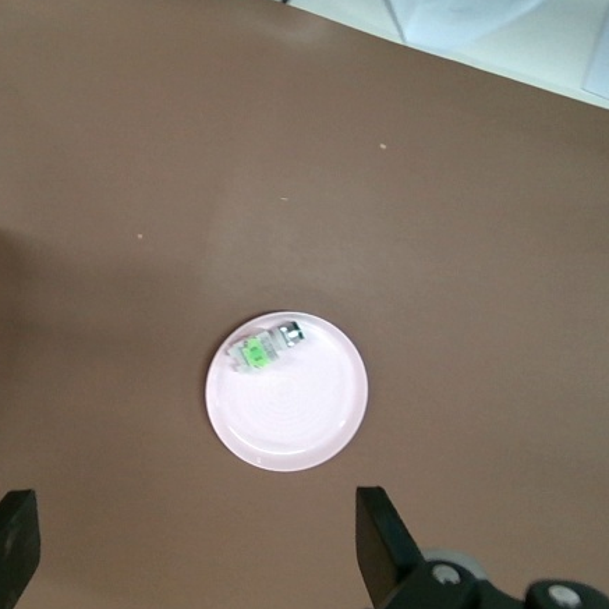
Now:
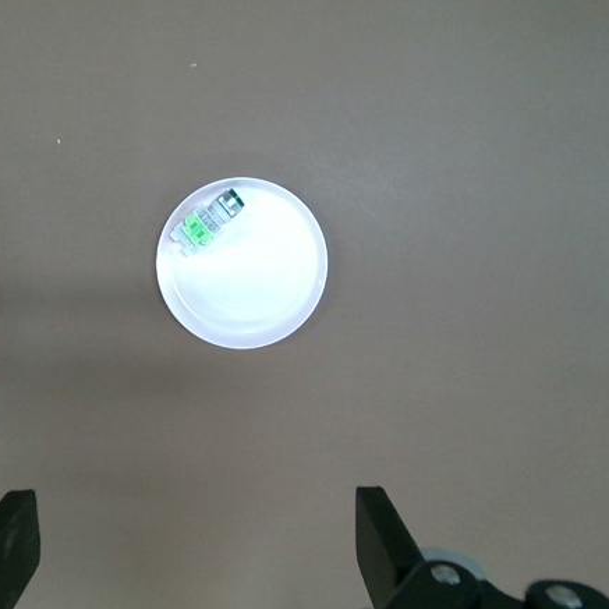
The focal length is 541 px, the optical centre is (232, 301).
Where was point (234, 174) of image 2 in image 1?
[299, 308]
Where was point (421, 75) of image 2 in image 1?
[480, 257]
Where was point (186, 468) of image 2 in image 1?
[185, 572]
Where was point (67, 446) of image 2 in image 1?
[73, 529]
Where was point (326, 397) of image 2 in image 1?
[334, 527]
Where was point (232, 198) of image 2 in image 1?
[294, 331]
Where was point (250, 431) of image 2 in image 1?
[256, 546]
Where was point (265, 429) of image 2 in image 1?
[270, 547]
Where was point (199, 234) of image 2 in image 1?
[257, 358]
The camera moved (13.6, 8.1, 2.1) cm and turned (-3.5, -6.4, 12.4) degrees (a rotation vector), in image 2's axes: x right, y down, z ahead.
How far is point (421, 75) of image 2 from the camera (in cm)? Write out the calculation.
Match in image 1: (480, 257)
Lens distortion: small
With the camera's turn undone = (480, 257) rotated by (3.5, 6.4, -12.4) degrees = (540, 157)
Shift in x = 540 - 421 = 119 px
Pixels from centre = 540 - 232 = 308 px
Depth = (focal length * move right - pixels from centre * move ahead) / shift = (541 * 13.6 - 308 * 2.1) / 119 = (7357.6 - 646.8) / 119 = 6710.8 / 119 = 56.4 cm
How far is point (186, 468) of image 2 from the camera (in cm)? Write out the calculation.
Match in image 1: (185, 572)
Lens distortion: small
With the camera's turn undone = (185, 572) rotated by (3.5, 6.4, -12.4) degrees = (300, 530)
Shift in x = 300 - 186 = 114 px
Pixels from centre = 300 - 232 = 68 px
Depth = (focal length * move right - pixels from centre * move ahead) / shift = (541 * 13.6 - 68 * 2.1) / 114 = (7357.6 - 142.8) / 114 = 7214.8 / 114 = 63.3 cm
